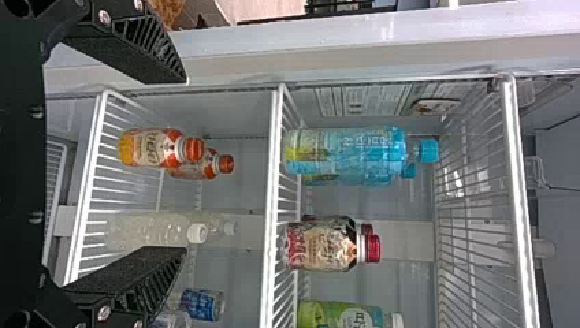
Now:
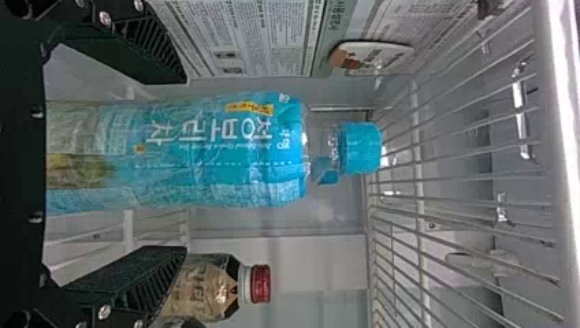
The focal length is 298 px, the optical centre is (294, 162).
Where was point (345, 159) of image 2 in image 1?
[421, 155]
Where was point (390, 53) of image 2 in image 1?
[447, 105]
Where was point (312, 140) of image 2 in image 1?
[408, 146]
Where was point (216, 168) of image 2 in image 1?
[370, 155]
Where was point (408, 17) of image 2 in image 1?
[455, 89]
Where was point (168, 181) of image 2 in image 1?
[350, 159]
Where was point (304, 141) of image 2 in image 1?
[404, 146]
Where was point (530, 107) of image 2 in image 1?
[503, 133]
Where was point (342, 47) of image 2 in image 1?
[419, 102]
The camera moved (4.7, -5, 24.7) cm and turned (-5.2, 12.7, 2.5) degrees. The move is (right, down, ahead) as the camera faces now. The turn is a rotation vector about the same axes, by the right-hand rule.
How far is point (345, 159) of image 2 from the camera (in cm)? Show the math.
Match in image 1: (421, 155)
Lens distortion: small
With the camera's turn undone = (421, 155) rotated by (5.2, -12.7, -2.5) degrees = (348, 125)
Disparity in y = 125 - 159 = -34 px
Pixels from centre = 125 - 162 = -37 px
Depth = (focal length * move down - pixels from centre * move ahead) / disparity = (298 * (-5) - (-37) * 24.7) / (-34) = (-1490 - (-913.9)) / (-34) = -576.1 / (-34) = 16.9 cm
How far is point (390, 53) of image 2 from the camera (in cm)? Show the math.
Match in image 1: (447, 105)
Lens distortion: small
With the camera's turn undone = (447, 105) rotated by (5.2, -12.7, -2.5) degrees = (370, 77)
Disparity in y = 77 - 53 = 24 px
Pixels from centre = 77 - 162 = -85 px
Depth = (focal length * move down - pixels from centre * move ahead) / disparity = (298 * (-5) - (-85) * 24.7) / 24 = (-1490 - (-2099.5)) / 24 = 609.5 / 24 = 25.4 cm
